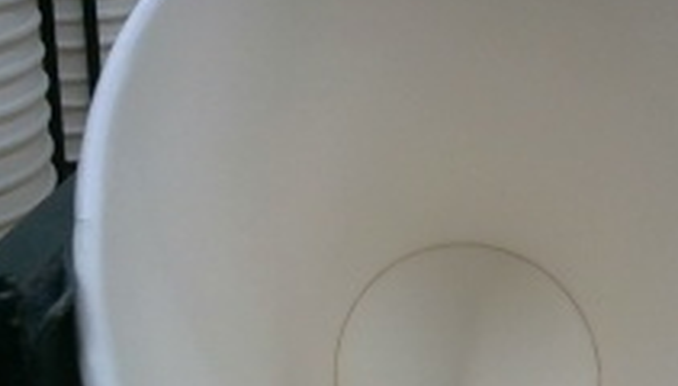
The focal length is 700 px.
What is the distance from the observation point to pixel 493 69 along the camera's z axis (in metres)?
0.122

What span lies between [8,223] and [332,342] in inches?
7.61

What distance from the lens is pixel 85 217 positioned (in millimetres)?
76

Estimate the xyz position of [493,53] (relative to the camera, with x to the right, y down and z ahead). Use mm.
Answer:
(27, -25, 119)

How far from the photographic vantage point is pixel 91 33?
33.7 cm

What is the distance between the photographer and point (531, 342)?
0.149m

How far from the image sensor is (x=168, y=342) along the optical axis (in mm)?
85

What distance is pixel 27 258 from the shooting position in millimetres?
78

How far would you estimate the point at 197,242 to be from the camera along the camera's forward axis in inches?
3.73

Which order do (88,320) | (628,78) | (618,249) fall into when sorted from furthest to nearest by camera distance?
(618,249)
(628,78)
(88,320)

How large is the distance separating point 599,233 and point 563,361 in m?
0.031

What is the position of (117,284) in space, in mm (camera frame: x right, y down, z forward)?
(-24, 10, 78)

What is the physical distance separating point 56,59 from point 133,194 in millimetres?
259

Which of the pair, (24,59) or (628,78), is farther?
(24,59)

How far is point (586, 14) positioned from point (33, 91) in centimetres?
24.8

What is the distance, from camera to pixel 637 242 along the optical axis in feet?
0.379

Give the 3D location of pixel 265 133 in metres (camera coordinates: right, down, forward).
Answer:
(-0.011, -0.009, 0.110)

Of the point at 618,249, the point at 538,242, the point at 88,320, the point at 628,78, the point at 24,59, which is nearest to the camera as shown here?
the point at 88,320

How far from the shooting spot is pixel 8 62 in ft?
0.887

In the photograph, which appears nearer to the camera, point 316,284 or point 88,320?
point 88,320

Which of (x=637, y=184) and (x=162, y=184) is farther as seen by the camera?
(x=637, y=184)
